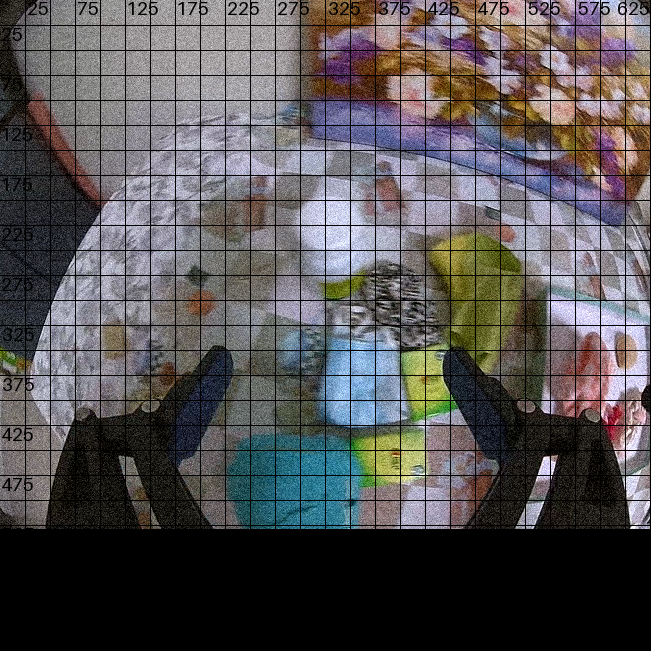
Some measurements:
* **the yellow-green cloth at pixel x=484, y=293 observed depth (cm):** 21.2
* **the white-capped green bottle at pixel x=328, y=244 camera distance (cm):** 18.9
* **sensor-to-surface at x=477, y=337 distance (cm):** 19.1
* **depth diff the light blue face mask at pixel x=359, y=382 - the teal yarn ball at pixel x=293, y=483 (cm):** 9.1
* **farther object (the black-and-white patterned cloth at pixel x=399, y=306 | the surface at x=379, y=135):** surface at x=379, y=135
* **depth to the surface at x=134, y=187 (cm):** 41.9
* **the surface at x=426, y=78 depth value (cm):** 28.3
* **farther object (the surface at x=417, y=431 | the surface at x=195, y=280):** surface at x=195, y=280
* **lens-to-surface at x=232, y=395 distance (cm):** 23.5
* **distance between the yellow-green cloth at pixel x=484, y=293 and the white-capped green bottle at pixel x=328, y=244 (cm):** 14.6
